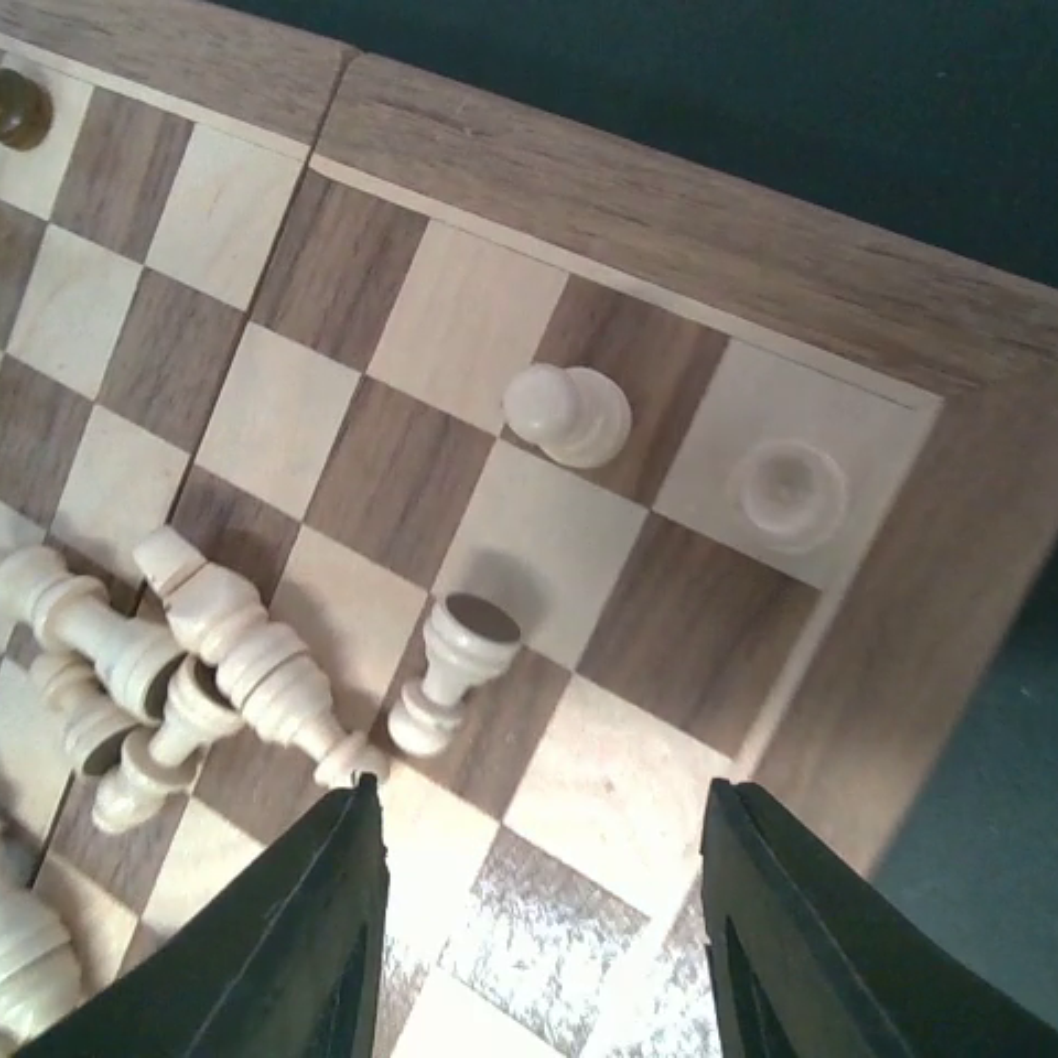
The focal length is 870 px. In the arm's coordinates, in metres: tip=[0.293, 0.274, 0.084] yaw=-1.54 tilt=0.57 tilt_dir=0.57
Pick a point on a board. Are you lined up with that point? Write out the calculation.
Board: pixel (245, 329)
Spot straight below the gripper: (637, 740)
Gap right in the image ≈ -0.077 m
Gap up in the image ≈ 0.074 m
Image right, in the arm's axes = (cos(yaw), sin(yaw)) = (cos(-1.54), sin(-1.54)) = (0.031, -1.000)
Image up, in the arm's axes = (-sin(yaw), cos(yaw)) = (1.000, 0.031)
Move = gap right × image right + gap up × image up = -0.077 × (0.031, -1.000) + 0.074 × (1.000, 0.031) = (0.072, 0.079) m
Goal = tip + move = (0.293, 0.274) + (0.072, 0.079) = (0.365, 0.353) m
Length of the move = √(0.072² + 0.079²) = 0.107 m
Lined up (within 0.02 m)? 0.107 ≥ 0.02, so no
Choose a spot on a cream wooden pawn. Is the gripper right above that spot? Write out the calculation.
Cream wooden pawn: pixel (29, 585)
Spot straight below the gripper: (637, 740)
Gap right in the image ≈ -0.118 m
Gap up in the image ≈ 0.025 m
Image right, in the arm's axes = (cos(yaw), sin(yaw)) = (cos(-1.54), sin(-1.54)) = (0.031, -1.000)
Image up, in the arm's axes = (-sin(yaw), cos(yaw)) = (1.000, 0.031)
Move = gap right × image right + gap up × image up = -0.118 × (0.031, -1.000) + 0.025 × (1.000, 0.031) = (0.021, 0.119) m
Goal = tip + move = (0.293, 0.274) + (0.021, 0.119) = (0.314, 0.393) m
Length of the move = √(0.021² + 0.119²) = 0.121 m
Lined up (within 0.02 m)? 0.121 ≥ 0.02, so no
